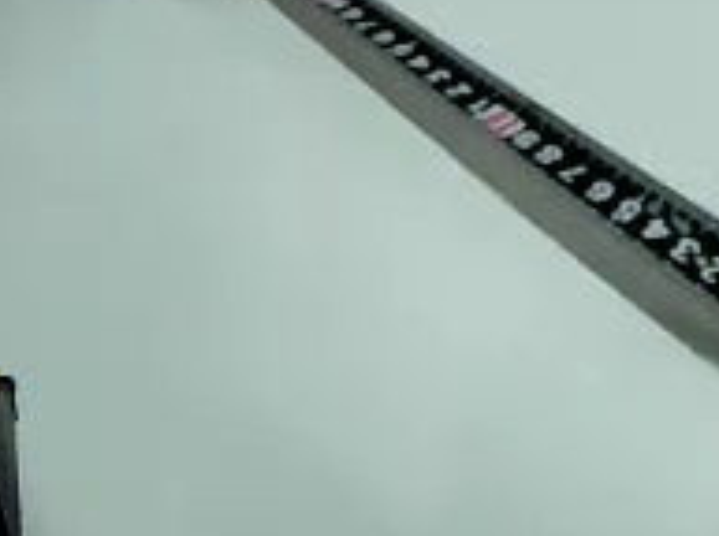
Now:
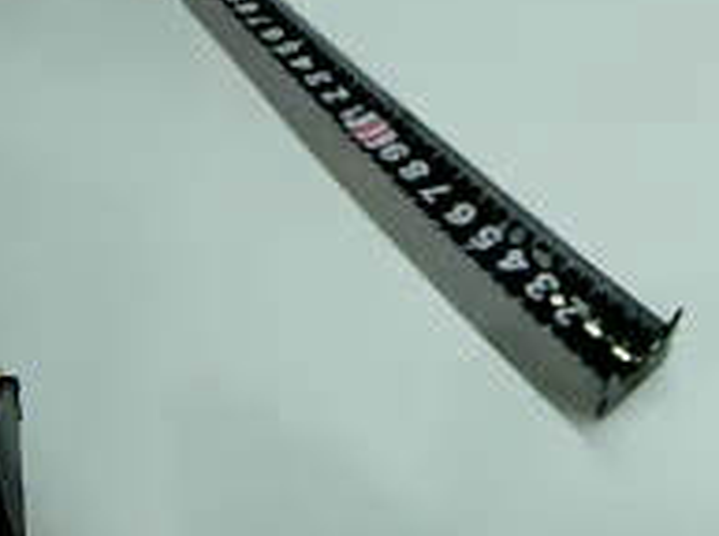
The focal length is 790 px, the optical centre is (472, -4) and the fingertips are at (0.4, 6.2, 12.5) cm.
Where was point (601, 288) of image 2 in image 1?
out of view
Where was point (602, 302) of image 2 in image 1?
out of view
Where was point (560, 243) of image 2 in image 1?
[697, 210]
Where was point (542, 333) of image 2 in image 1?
[692, 291]
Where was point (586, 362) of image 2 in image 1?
out of view
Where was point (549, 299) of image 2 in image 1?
[693, 261]
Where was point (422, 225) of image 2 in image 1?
[565, 204]
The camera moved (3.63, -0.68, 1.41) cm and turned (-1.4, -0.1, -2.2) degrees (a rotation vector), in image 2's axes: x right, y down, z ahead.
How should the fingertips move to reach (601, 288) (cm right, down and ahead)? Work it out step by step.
Same point in image 1: out of view, so can't triangulate
Estimated depth ≈ 17.7 cm
Right of the camera ≈ 3.1 cm
Down from the camera ≈ 6.9 cm
Offset = (right, down, depth) − fingertips = (3.1, 6.9, 17.7) − (0.4, 6.2, 12.5) = (2.7, 0.7, 5.2) cm
Between the fingers? no
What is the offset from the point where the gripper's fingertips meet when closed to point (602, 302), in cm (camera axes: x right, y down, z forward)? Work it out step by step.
Same point in image 1: out of view, so can't triangulate
Estimated depth ≈ 17.3 cm
Right of the camera ≈ 3.0 cm
Down from the camera ≈ 7.1 cm
Offset = (right, down, depth) − fingertips = (3.0, 7.1, 17.3) − (0.4, 6.2, 12.5) = (2.6, 0.9, 4.8) cm
Between the fingers? no
